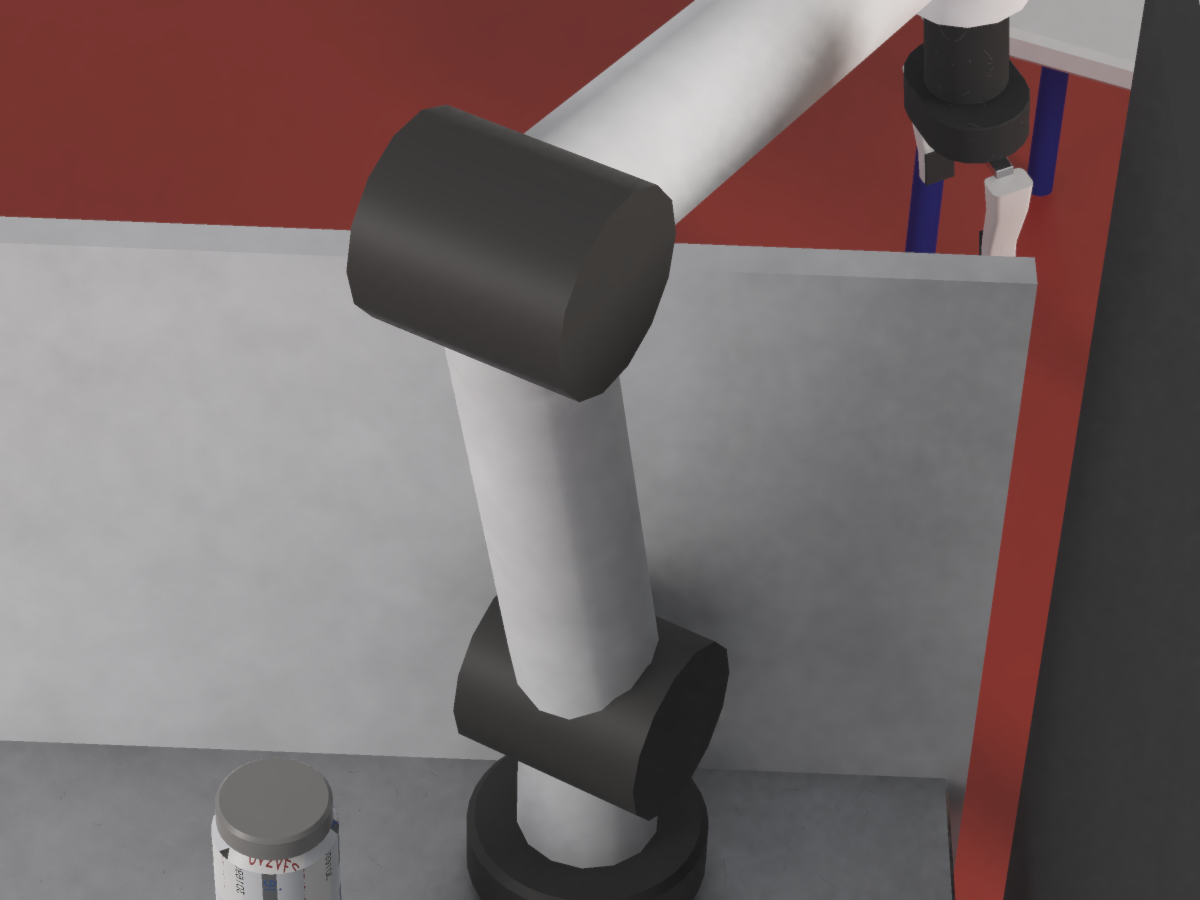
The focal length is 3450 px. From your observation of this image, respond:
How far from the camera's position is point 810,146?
3.588 meters

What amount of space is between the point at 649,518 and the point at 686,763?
0.123 meters

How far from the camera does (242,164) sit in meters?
3.539

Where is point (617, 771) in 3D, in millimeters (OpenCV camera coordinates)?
(8, 155, 1661)

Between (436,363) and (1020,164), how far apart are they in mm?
1996

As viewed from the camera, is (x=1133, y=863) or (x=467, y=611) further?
(x=467, y=611)

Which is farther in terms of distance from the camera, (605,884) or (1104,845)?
(605,884)

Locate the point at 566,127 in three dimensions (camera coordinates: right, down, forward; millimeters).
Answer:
(-14, -136, 1457)

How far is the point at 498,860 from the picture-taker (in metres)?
1.745

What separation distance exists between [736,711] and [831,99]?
191.4cm

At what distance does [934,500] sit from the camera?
67.40 inches

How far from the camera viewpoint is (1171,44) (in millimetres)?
1486

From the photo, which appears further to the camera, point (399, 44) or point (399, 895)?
point (399, 44)

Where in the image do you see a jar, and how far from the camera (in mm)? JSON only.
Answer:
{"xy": [276, 834], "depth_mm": 1615}

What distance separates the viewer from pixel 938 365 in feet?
5.427

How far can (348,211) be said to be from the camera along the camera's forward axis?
3.485 metres

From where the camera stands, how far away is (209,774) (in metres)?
1.832

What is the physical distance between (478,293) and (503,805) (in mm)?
450
